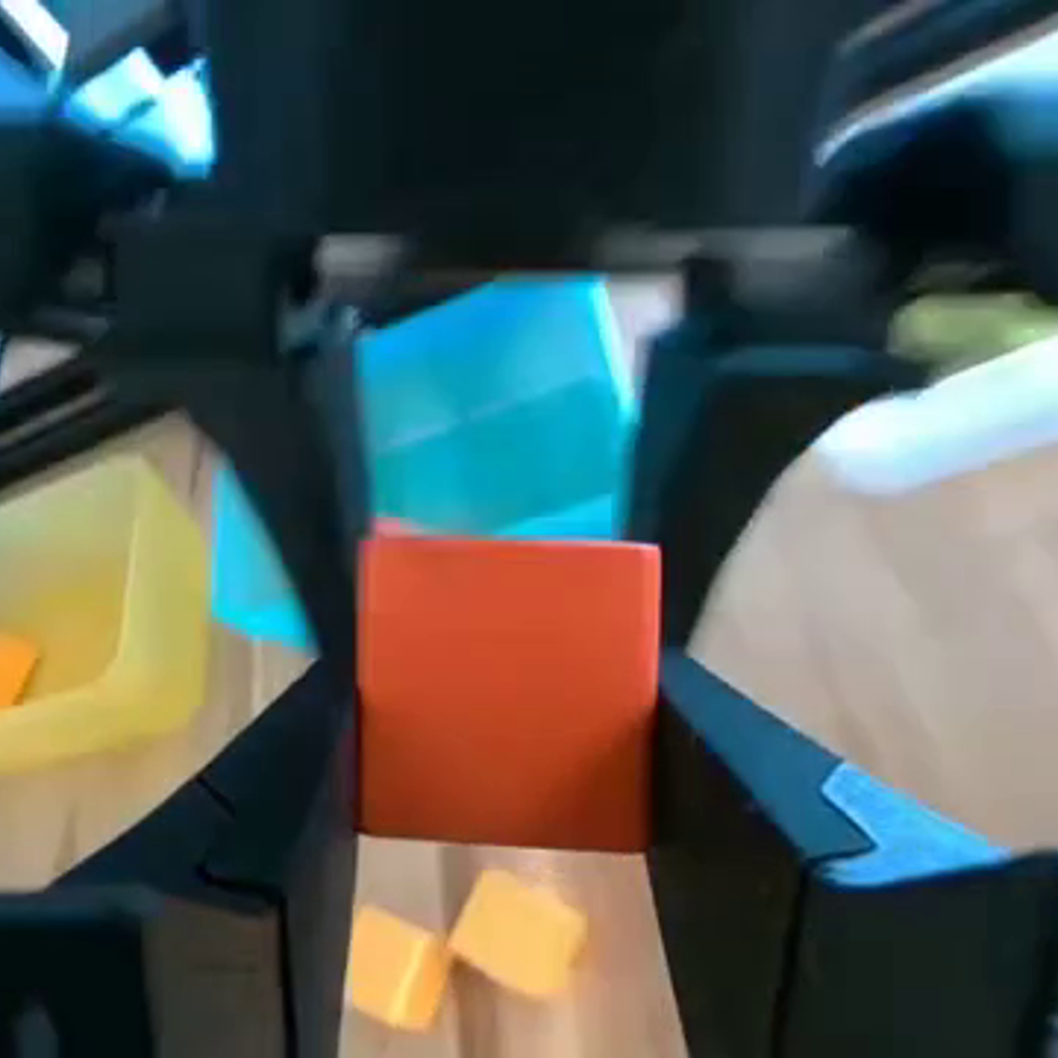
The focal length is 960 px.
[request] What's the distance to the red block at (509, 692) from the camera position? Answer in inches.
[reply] 3.8 in.
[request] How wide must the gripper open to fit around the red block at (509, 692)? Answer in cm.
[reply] 2.9 cm.
